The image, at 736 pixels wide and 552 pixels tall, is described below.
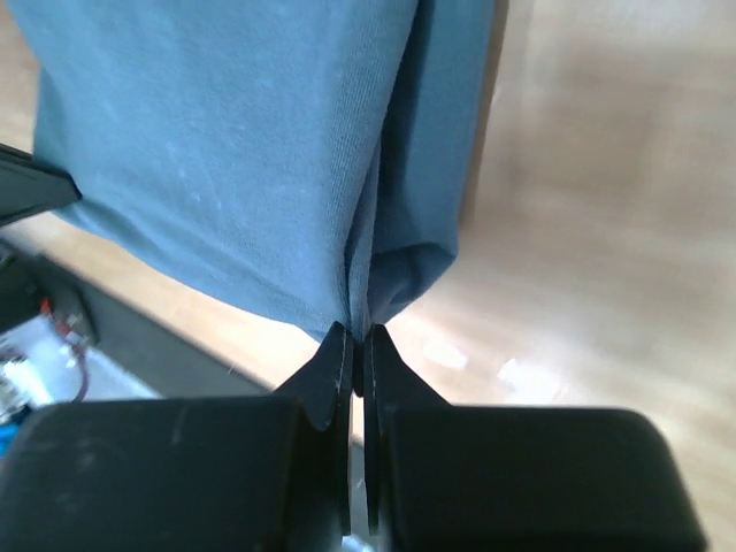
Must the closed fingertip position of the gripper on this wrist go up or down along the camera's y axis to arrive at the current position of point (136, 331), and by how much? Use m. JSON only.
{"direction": "down", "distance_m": 0.029}

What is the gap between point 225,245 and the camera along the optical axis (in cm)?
18.5

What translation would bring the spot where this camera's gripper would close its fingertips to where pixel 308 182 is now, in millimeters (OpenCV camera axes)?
(-18, -49, 1)

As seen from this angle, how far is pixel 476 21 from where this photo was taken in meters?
0.115

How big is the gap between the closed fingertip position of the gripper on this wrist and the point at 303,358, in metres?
0.112

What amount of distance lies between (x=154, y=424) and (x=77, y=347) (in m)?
0.559

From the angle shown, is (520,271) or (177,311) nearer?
(520,271)

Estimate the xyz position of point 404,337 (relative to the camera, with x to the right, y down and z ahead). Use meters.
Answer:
(0.015, 0.027, 0.196)

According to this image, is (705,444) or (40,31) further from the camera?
(40,31)

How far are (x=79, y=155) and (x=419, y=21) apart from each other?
7.18 inches

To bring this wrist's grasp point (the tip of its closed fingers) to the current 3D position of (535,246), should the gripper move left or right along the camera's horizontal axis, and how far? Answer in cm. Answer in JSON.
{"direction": "right", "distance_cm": 5.5}

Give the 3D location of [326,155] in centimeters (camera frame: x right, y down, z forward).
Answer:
(-1.3, -3.6, 13.6)

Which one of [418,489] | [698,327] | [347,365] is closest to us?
[418,489]

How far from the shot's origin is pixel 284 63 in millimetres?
146

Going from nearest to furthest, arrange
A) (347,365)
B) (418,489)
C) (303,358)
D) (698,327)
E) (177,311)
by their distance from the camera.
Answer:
(418,489) < (347,365) < (698,327) < (303,358) < (177,311)

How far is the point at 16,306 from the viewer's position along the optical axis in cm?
42.6

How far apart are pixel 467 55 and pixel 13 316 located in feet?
1.598

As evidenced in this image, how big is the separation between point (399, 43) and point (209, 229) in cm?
11.1

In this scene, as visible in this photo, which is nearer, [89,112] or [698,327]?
[698,327]

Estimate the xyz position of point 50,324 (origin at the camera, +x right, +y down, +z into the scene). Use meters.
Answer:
(-0.361, 0.056, 0.503)

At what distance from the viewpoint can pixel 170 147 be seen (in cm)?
18.8

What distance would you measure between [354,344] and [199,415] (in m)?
0.084

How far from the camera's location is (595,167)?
0.120m

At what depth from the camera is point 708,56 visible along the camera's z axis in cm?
9.7

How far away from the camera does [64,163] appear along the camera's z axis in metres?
0.223

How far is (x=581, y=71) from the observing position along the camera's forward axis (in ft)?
0.365
